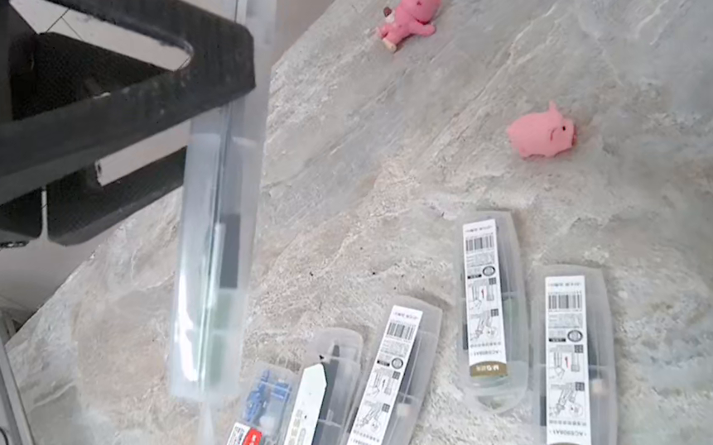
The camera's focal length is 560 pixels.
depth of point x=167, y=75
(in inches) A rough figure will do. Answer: 5in
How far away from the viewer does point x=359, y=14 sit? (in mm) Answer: 650mm
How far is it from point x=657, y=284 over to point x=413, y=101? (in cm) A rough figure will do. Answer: 27cm
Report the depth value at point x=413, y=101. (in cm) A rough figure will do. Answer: 55cm
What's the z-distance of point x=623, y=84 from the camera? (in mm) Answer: 459mm
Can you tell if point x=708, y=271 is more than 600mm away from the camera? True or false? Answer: false
